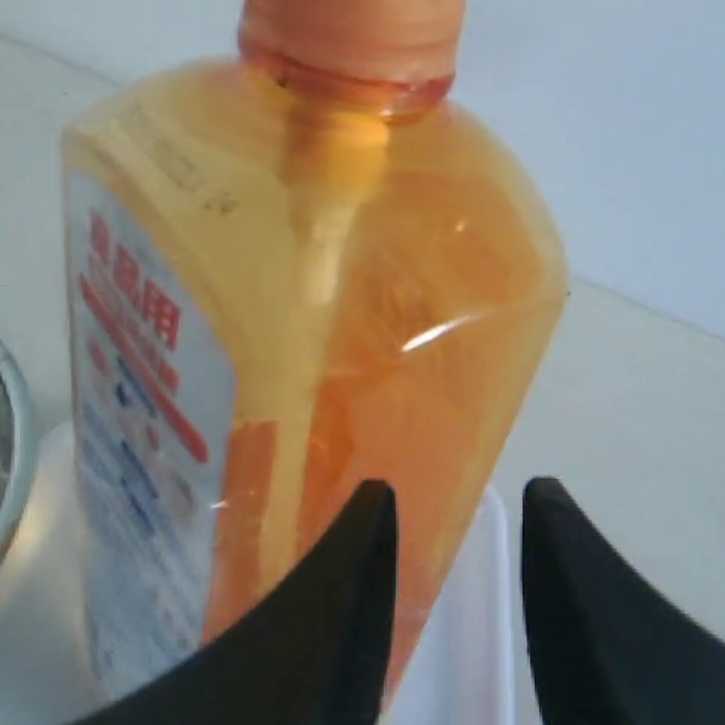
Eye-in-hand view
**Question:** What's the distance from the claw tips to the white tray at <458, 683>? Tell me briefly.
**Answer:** About 7.2 in from the white tray at <458, 683>.

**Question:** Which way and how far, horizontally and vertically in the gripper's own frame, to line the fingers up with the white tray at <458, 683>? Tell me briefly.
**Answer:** Shift 0.1 in to the left and 5.7 in down.

